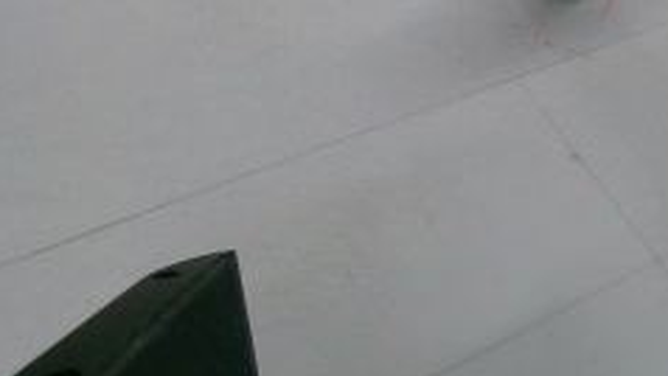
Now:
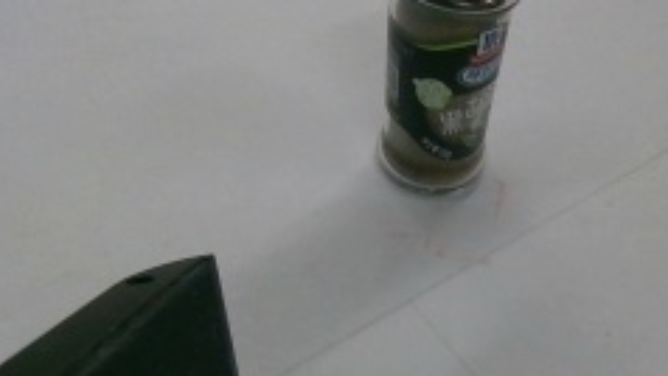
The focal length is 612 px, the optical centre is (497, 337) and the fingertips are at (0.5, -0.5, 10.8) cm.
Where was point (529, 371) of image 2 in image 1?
[614, 144]
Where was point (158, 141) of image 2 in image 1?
out of view
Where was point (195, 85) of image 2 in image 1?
out of view
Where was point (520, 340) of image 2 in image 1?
[611, 120]
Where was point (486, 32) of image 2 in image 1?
out of view
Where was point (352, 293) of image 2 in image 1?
[467, 64]
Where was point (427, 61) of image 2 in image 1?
out of view
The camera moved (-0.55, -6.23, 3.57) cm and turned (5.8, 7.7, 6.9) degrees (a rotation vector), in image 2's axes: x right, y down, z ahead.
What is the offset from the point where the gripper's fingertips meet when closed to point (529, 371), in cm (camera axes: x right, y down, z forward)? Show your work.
Match in image 1: (614, 144)
Lens distortion: small
Corrected for the turn = (614, 144) rotated by (-5.8, -7.7, -6.9) degrees = (509, 205)
Disparity in y = 205 - 371 = -166 px
Pixels from centre = 205 - 337 = -132 px
Depth = (focal length * move down - pixels from centre * move ahead) / disparity = (612 * (-6.23) - (-132) * 3.57) / (-166) = (-3812.76 - (-471.24)) / (-166) = -3341.52 / (-166) = 20.1 cm
Right of the camera = (x - centre x) * depth / focal length = (529 - 497) * 20.1 / 612 = 1.1 cm
Down from the camera = (y - centre y) * depth / focal length = (371 - 337) * 20.1 / 612 = 1.1 cm
Offset = (right, down, depth) - fingertips = (1.1, 1.1, 20.1) - (0.5, -0.5, 10.8) = (0.6, 1.6, 9.3) cm
Would closing now pinch that exact spot? no
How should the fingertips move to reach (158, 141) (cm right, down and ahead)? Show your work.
Match in image 1: out of view, so can't triangulate
Estimated depth ≈ 22.2 cm
Right of the camera = (x - centre x) * depth / focal length = (158 - 497) * 22.2 / 612 = -12.3 cm
Down from the camera = (y - centre y) * depth / focal length = (141 - 337) * 22.2 / 612 = -7.1 cm
Offset = (right, down, depth) - fingertips = (-12.3, -7.1, 22.2) - (0.5, -0.5, 10.8) = (-12.8, -6.6, 11.4) cm
Would closing now pinch that exact spot? no
